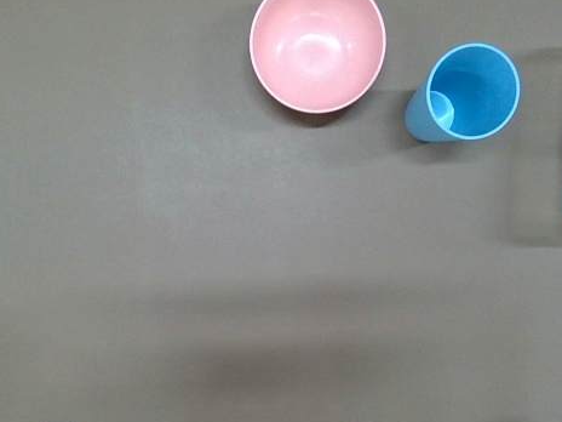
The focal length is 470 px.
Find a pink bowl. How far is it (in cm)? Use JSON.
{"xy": [319, 26], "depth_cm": 49.4}
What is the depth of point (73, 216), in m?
0.541
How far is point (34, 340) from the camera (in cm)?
55.8
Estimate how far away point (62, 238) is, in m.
0.544
